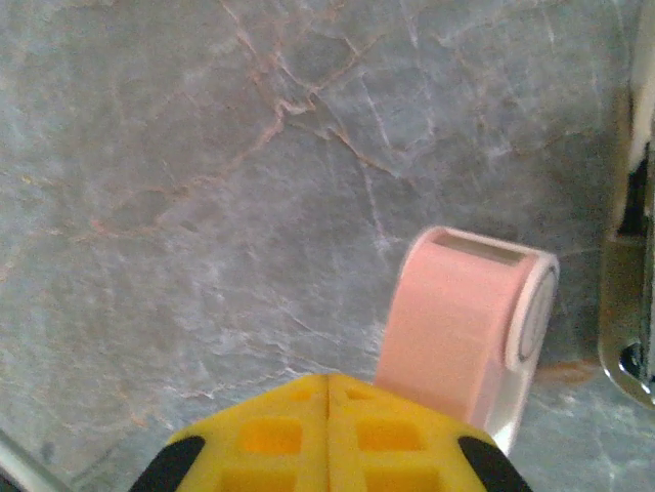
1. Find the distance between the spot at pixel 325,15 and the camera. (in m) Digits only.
0.102
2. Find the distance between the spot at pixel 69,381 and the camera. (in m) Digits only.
0.214
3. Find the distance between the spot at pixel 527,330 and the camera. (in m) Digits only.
0.075
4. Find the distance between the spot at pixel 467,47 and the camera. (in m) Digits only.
0.087
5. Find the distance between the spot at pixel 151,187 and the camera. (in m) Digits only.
0.148
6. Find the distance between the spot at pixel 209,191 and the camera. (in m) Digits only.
0.134
